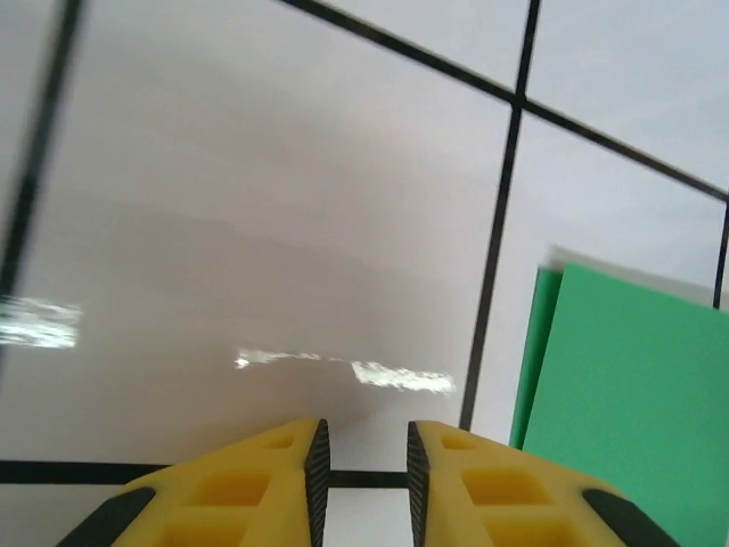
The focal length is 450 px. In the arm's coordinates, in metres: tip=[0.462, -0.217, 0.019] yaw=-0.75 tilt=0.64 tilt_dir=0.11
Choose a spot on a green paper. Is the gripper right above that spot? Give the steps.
Green paper: at (631, 409)
Where the gripper would land: (352, 428)
Error right in the picture ≈ 0.093 m
Error up in the picture ≈ -0.008 m (as if seen from straight overhead; perspective puts the point's pixel above the landing spot)
Picture right, in the arm's axes = (cos(yaw), sin(yaw)) = (cos(-0.75), sin(-0.75)) = (0.732, -0.682)
Picture up, in the arm's axes = (-sin(yaw), cos(yaw)) = (0.682, 0.732)
Move = error right × picture right + error up × picture up = 0.093 × (0.732, -0.682) + (-0.008) × (0.682, 0.732) = (0.063, -0.069) m
New position = tip + move = (0.462, -0.217) + (0.063, -0.069) = (0.525, -0.286) m
Length of the move = √(0.063² + (-0.069)²) = 0.093 m
Lined up (within 0.02 m)? 0.093 ≥ 0.02, so no
